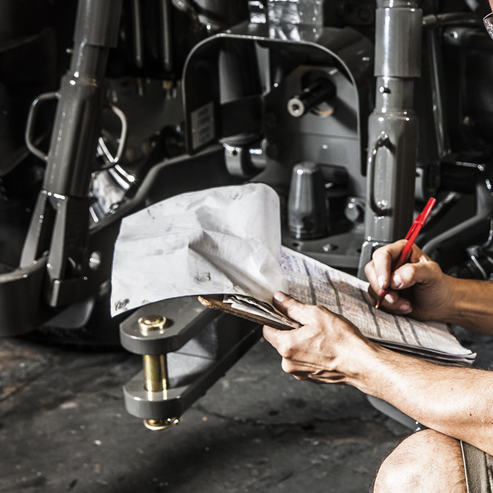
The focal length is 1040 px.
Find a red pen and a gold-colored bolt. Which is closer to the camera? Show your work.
Red pen: pixel (410, 240), depth ≈ 118.6 cm
Gold-colored bolt: pixel (154, 369), depth ≈ 133.6 cm
Compare the depths: 118.6 < 133.6
Answer: red pen
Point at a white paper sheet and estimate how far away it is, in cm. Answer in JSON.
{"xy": [363, 309], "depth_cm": 118.1}
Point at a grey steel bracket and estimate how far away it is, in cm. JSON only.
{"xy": [182, 355], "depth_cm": 144.1}
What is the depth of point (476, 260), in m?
1.608
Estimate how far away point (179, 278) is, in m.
1.087
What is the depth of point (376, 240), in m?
1.431
